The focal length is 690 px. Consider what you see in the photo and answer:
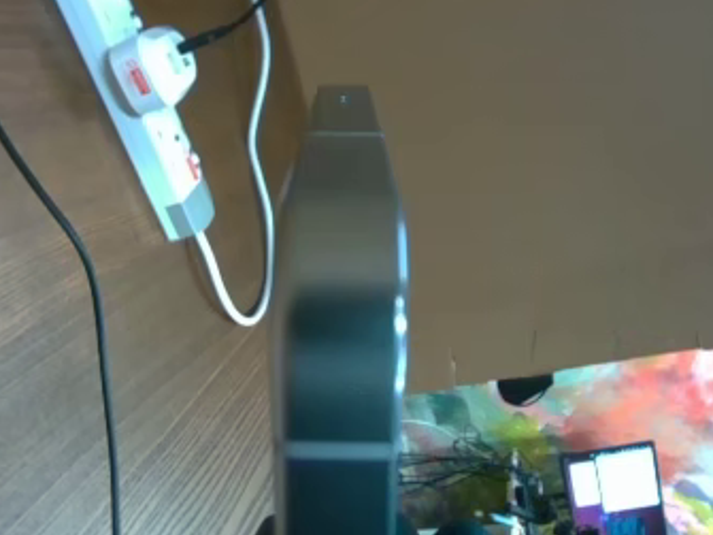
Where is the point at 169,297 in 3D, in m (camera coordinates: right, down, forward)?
(-0.143, 0.023, 0.521)

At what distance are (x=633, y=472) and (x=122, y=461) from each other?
7.453ft

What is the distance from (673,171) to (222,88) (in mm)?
545

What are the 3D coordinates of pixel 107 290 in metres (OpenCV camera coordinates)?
(-0.165, 0.016, 0.452)

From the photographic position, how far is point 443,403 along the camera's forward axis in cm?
245.1

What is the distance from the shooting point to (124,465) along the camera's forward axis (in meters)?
0.434

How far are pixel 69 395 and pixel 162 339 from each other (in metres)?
0.111

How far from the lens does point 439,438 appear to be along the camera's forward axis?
2.477 m

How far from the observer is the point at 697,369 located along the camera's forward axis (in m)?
2.295

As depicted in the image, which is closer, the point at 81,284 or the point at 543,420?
the point at 81,284

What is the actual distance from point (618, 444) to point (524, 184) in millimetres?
1828

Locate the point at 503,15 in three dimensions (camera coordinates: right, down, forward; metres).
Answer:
(0.170, -0.291, 0.823)

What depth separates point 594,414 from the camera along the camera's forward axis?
239.6cm

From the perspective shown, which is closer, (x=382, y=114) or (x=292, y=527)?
(x=292, y=527)

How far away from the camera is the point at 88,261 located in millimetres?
413

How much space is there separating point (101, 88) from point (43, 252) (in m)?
0.140

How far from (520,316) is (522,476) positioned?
1590mm

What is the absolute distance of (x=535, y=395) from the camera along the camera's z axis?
146.9 cm

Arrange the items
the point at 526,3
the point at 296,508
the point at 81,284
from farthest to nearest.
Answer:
the point at 526,3, the point at 81,284, the point at 296,508

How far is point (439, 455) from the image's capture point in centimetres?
246.0

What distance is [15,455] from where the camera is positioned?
1.155 feet

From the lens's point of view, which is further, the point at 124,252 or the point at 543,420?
the point at 543,420

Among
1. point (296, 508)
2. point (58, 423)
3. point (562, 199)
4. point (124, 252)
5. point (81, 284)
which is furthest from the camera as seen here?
point (562, 199)
